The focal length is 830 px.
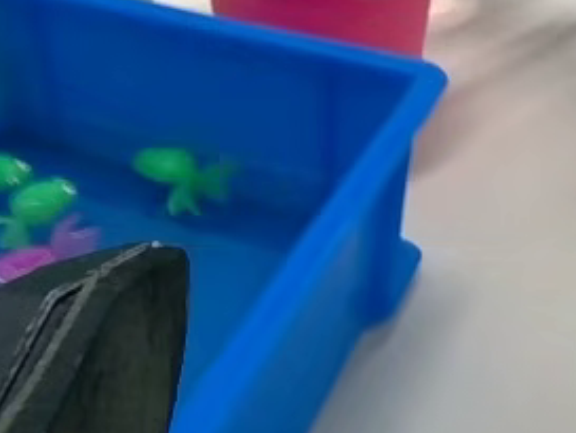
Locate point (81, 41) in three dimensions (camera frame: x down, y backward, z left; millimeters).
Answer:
(-62, -324, 73)

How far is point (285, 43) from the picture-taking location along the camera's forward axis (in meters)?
0.287

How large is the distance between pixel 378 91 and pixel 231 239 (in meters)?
0.079

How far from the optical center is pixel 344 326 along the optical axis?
259 mm

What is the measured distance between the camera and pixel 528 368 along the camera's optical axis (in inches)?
10.78

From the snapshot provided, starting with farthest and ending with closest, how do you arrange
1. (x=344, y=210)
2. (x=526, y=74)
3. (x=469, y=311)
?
(x=526, y=74), (x=469, y=311), (x=344, y=210)

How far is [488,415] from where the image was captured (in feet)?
0.848

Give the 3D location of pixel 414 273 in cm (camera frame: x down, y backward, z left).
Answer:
(2.1, -29.9, -4.6)

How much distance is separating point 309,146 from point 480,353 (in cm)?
9.5

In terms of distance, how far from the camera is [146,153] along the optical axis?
33.3 cm

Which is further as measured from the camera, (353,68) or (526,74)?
(526,74)

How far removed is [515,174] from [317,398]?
0.549ft

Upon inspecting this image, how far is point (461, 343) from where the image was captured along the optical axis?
0.283 metres

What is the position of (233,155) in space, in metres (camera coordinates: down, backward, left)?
(-0.022, -0.318, 0.019)

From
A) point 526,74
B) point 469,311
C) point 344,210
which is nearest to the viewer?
point 344,210

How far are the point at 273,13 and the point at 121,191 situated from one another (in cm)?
9.1

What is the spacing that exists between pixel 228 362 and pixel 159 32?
0.164 m

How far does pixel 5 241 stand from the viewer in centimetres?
31.4

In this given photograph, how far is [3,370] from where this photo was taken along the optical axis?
0.066 meters

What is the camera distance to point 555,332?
28.7 centimetres

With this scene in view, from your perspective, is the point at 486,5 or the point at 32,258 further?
the point at 486,5

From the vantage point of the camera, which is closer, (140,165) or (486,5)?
(140,165)

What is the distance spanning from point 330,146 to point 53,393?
238 millimetres
